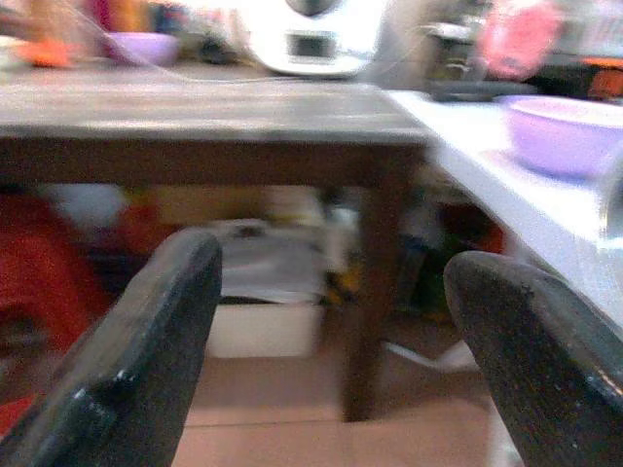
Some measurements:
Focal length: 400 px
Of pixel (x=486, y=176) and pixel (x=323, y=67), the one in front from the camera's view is pixel (x=486, y=176).
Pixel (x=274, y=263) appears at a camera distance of 100.4 centimeters.
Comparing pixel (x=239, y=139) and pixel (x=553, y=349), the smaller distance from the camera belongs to pixel (x=553, y=349).
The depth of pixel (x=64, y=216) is 84.1 centimeters.
